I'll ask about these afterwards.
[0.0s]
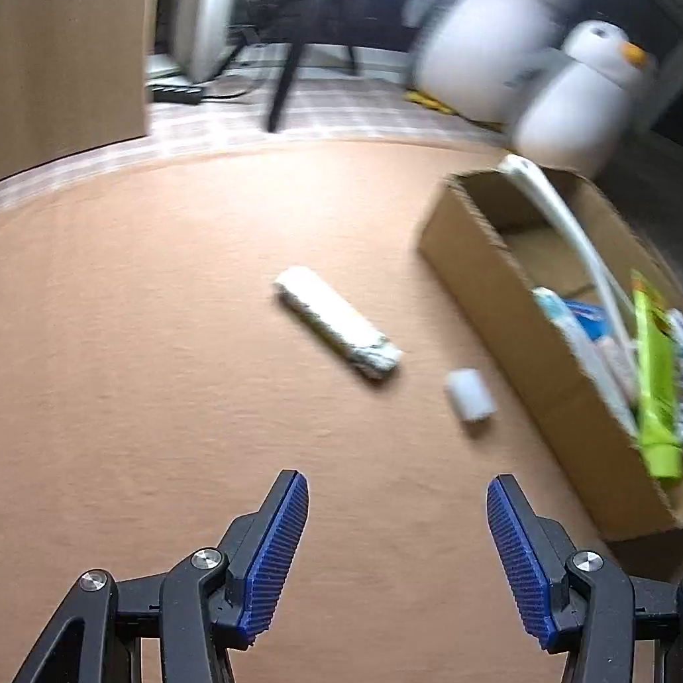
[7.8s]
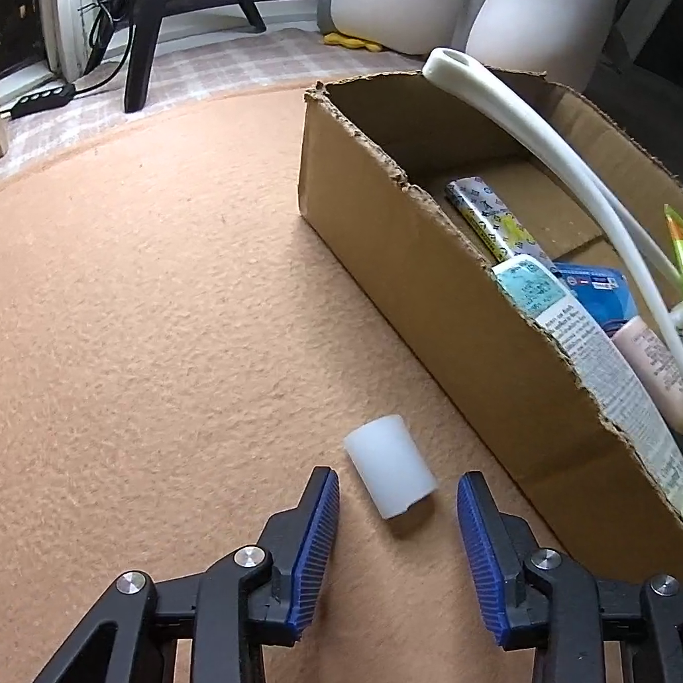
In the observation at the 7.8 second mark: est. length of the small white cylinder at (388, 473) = 3.0 centimeters.
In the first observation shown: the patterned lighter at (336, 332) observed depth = 22.2 centimeters.
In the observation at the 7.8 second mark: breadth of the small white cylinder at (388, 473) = 2.0 centimeters.
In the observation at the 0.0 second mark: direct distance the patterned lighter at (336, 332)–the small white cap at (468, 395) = 8.2 centimeters.
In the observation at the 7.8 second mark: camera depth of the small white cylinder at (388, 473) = 12.2 centimeters.
